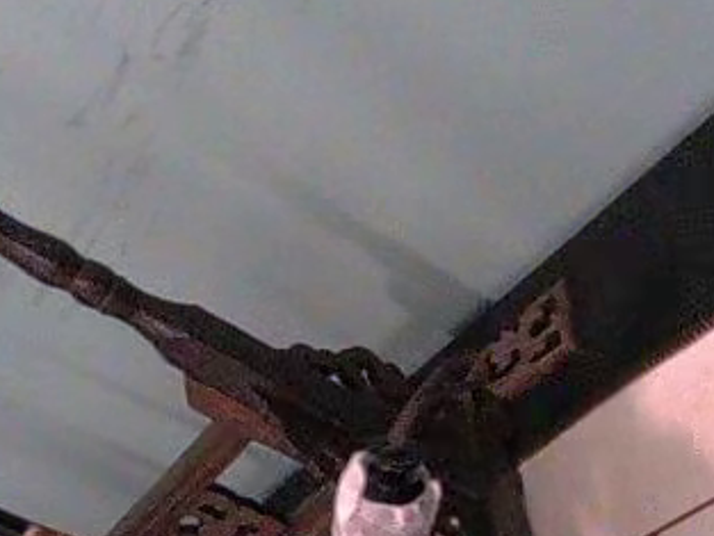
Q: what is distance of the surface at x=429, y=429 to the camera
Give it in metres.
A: about 0.299m
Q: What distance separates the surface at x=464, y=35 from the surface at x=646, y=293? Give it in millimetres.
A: about 110mm
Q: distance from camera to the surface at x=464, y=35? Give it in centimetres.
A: about 32.3cm
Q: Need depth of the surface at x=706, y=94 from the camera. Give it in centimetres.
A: about 33.6cm
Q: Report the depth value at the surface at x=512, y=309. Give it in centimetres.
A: about 37.9cm
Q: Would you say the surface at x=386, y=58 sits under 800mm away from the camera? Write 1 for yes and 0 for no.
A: 1
